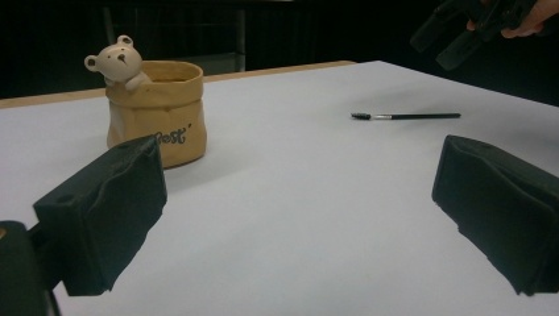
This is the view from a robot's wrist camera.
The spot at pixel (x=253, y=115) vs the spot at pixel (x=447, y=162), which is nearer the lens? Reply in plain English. The spot at pixel (x=447, y=162) is closest.
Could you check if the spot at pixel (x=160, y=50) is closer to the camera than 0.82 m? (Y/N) N
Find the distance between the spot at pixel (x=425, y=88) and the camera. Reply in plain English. Approximately 0.536 m.
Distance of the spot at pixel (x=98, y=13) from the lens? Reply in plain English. The spot at pixel (x=98, y=13) sits about 1.622 m away.
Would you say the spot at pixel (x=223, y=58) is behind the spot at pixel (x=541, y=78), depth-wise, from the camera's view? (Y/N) Y
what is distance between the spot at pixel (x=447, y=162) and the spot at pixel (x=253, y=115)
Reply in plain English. About 0.304 m, straight-line.
